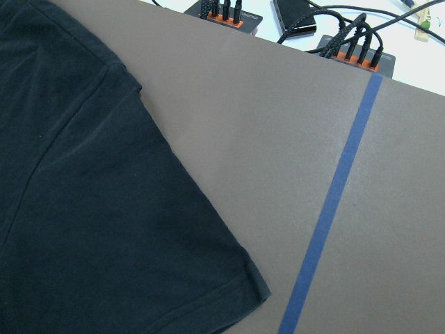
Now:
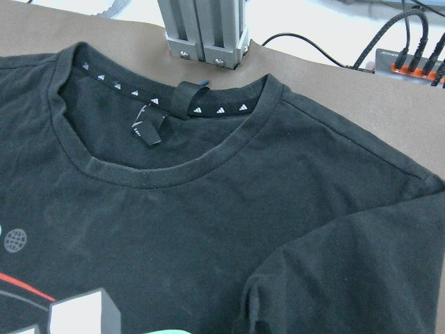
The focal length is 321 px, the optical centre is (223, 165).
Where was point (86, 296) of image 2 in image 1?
out of view
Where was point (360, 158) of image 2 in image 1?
[75, 51]
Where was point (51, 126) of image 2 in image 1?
out of view
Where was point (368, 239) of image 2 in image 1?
[50, 106]
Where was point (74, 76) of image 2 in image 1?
out of view
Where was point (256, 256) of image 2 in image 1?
out of view
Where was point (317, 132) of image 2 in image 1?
[49, 29]
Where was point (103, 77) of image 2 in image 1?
out of view
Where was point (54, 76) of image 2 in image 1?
out of view
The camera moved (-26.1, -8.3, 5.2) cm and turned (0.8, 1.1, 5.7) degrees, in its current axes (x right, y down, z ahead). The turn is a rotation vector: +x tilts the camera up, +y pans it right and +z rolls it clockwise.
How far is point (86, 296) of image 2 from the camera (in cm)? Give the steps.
Same point in image 1: out of view, so can't triangulate
Estimated depth ≈ 22.8 cm
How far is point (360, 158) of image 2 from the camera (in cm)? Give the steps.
Same point in image 1: (75, 51)
Lens distortion: small
Without the rotation = (75, 51) rotated by (-0.8, -1.1, -5.7) degrees = (58, 71)
Parallax in x = 58 - 360 = -302 px
Pixels from centre = 58 - 223 = -165 px
Depth = (focal length × move right - pixels from centre × move ahead) / parallax = (321 × (-26.1) - (-165) × 5.2) / (-302) = (-8378.1 - (-858)) / (-302) = -7520.1 / (-302) = 24.9 cm
